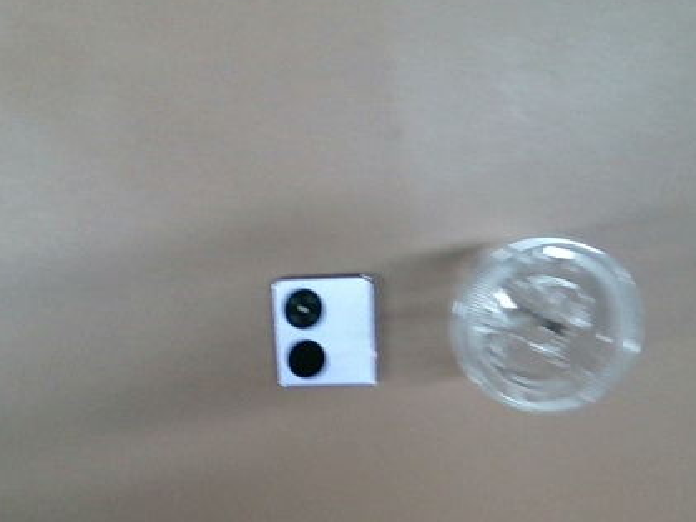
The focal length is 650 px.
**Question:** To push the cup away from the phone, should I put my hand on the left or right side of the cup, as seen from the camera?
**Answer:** left

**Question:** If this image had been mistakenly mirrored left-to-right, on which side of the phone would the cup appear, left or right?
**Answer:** left

